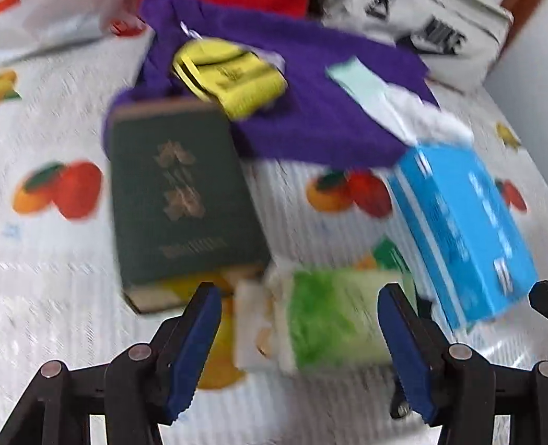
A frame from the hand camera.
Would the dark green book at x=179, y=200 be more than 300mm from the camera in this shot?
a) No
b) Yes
a) No

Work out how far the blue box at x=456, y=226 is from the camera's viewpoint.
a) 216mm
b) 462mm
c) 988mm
a) 216mm

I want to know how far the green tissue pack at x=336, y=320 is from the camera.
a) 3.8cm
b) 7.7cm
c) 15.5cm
c) 15.5cm

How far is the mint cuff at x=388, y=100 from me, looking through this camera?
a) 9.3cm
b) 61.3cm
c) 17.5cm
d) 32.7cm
d) 32.7cm

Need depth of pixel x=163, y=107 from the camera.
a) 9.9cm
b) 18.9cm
b) 18.9cm

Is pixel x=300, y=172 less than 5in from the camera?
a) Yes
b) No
b) No

